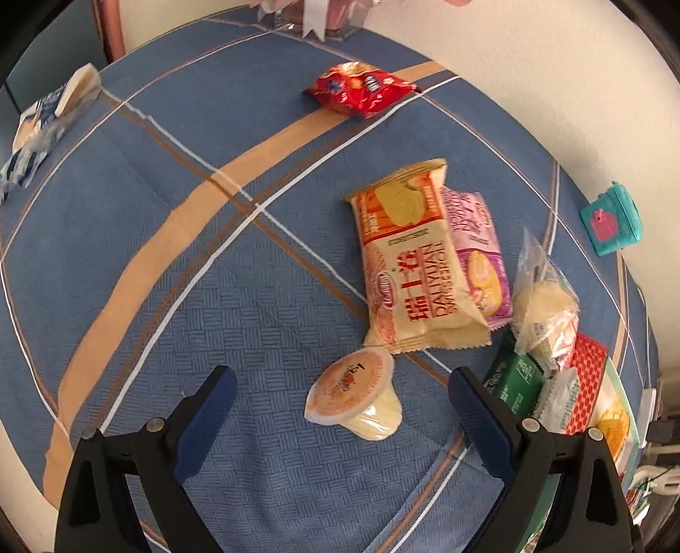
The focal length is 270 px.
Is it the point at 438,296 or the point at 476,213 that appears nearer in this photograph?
the point at 438,296

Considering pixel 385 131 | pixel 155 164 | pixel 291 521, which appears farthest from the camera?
pixel 385 131

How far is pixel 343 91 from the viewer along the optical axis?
5.97 inches

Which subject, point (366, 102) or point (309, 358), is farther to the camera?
point (366, 102)

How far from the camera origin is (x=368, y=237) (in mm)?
141

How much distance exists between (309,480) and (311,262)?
0.124 m

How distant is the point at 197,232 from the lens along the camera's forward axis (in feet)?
0.470

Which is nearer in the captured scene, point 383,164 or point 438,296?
point 438,296

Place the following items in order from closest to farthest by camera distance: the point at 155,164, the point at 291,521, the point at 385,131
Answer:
the point at 291,521 < the point at 155,164 < the point at 385,131

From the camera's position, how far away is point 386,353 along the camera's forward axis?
0.384ft

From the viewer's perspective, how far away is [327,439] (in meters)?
0.123

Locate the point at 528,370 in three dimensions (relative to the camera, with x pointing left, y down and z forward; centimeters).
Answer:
(-12.4, 5.9, 13.5)

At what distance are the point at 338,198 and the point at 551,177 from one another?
30.4 centimetres

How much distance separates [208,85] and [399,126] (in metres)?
0.188

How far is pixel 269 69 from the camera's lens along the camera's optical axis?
0.686ft

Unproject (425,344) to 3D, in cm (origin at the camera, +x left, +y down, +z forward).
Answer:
(-4.3, 3.3, 12.6)

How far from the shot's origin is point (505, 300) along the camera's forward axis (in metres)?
0.139

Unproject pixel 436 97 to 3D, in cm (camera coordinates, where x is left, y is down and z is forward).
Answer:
(-11.0, -20.8, 24.3)

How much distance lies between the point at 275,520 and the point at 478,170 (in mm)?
309

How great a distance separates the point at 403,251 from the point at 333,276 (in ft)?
0.146

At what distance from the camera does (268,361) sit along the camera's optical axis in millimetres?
130

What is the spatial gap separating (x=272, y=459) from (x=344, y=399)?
0.192ft

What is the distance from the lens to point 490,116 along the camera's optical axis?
26.2cm
